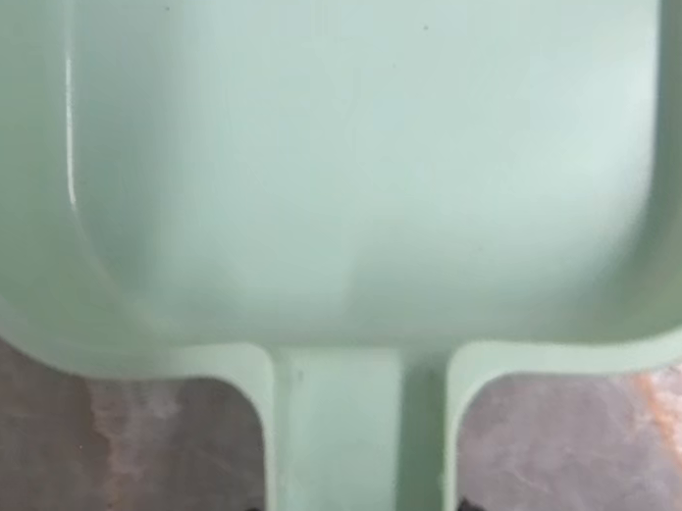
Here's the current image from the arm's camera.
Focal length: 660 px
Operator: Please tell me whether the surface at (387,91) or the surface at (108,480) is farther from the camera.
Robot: The surface at (108,480).
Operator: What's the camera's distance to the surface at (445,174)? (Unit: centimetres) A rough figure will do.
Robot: 13cm.
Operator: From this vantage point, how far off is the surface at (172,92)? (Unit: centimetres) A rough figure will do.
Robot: 13cm.
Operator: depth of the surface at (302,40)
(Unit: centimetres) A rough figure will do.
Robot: 13cm.
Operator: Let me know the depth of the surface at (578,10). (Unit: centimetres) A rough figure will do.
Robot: 12cm.
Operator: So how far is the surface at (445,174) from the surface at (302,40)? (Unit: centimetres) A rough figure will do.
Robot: 4cm.
